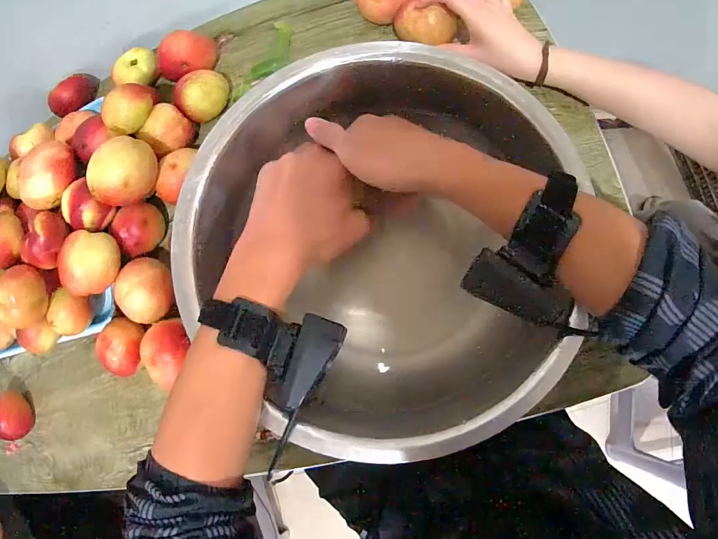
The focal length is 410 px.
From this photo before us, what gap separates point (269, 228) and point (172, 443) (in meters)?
0.169

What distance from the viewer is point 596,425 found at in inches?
41.25

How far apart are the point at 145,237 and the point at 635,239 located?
1.461 ft

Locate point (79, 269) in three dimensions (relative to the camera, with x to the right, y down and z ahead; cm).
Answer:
(-27.5, -1.2, 34.3)

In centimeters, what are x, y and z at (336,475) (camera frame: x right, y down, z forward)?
(-2.9, 26.7, 49.3)

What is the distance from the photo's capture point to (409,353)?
1.213 feet

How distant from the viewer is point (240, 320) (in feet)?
0.891

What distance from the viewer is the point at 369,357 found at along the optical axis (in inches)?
14.67

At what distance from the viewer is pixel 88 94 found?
46.2cm

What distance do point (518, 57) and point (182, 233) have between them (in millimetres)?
361

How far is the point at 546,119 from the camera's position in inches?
11.68

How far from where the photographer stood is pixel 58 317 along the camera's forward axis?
376 millimetres

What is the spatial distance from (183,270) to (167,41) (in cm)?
31.2

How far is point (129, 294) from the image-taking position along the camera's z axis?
38.2 cm

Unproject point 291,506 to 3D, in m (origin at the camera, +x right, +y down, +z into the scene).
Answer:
(-0.220, 0.755, 1.162)

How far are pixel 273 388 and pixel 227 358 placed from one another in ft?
0.142

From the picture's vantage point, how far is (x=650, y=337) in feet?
0.711

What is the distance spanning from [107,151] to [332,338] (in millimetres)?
285
